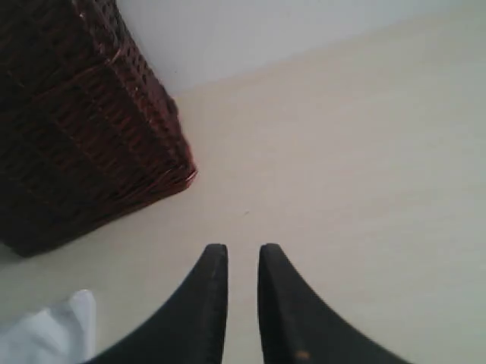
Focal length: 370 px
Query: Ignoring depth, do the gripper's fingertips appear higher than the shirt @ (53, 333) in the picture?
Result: Yes.
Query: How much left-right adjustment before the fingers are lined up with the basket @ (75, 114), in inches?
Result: Roughly 6.6 in left.
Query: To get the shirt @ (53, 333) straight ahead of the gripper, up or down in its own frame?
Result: It's down.
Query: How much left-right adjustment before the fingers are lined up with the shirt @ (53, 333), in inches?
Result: Roughly 8.3 in left.
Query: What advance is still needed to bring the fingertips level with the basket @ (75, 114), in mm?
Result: Roughly 283 mm ahead of the tips.
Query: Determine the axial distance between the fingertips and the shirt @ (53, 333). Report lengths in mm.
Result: About 238 mm, forward only.
